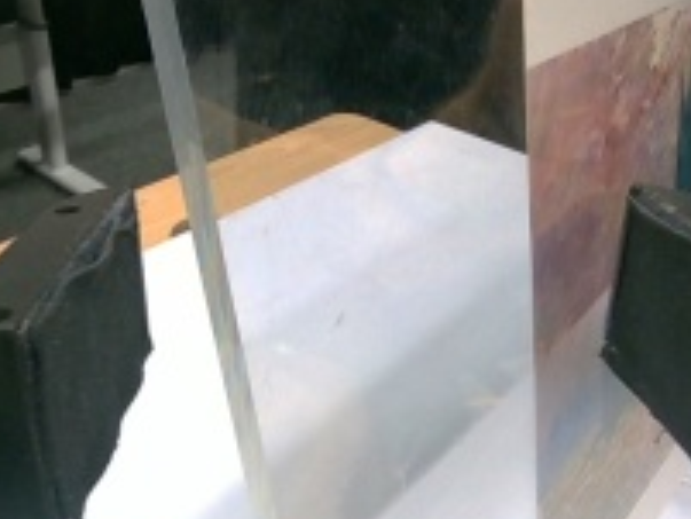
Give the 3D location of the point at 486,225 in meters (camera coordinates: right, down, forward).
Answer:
(0.023, -0.006, 0.123)

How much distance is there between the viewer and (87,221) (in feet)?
0.309

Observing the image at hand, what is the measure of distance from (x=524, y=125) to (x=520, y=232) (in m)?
0.019

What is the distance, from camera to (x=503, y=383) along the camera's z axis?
0.452 feet

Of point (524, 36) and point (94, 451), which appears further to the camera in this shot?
point (524, 36)

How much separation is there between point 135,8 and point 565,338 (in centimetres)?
248.8

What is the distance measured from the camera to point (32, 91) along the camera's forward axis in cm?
175.5

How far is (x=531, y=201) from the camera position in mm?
132

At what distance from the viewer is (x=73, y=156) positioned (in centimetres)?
199.7

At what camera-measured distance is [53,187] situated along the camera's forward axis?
186.2cm

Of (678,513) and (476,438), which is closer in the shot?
(476,438)

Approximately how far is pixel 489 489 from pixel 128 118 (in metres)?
2.241

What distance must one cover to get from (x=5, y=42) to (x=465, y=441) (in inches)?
72.39

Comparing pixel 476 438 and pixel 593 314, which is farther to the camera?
pixel 593 314

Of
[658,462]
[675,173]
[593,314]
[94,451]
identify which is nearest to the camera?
[94,451]

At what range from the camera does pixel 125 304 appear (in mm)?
98

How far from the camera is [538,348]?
14.5cm

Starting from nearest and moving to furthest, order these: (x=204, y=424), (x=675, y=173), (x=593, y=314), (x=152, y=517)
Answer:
(x=593, y=314), (x=675, y=173), (x=152, y=517), (x=204, y=424)

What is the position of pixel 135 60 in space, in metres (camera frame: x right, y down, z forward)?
(-0.697, -0.661, 2.468)

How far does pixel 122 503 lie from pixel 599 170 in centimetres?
24.2

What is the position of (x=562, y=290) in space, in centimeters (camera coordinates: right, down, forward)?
(4.3, 0.6, 14.8)

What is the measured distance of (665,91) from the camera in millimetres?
169

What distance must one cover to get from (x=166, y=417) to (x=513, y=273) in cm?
25.6
